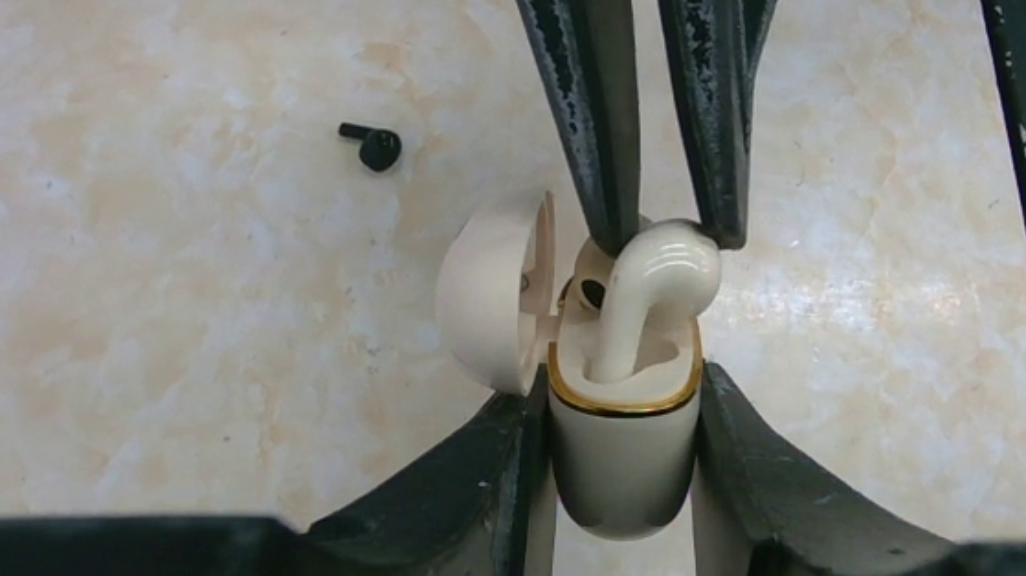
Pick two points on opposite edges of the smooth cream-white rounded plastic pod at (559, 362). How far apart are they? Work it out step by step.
Actual size ≈ 3.4 cm
Edges: (449, 347), (698, 381)
Size in the image = √((698 − 449)² + (381 − 347)²) = 251 px
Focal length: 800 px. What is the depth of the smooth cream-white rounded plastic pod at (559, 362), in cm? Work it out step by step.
Depth = focal length × actual size / size in the image = 800 × 3.4 / 251 = 10.8 cm
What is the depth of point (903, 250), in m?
0.324
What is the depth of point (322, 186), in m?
0.332
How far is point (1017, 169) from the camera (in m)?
0.345
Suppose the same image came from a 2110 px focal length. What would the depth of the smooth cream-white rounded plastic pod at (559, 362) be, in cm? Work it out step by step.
Depth = focal length × actual size / size in the image = 2110 × 3.4 / 251 = 28.6 cm
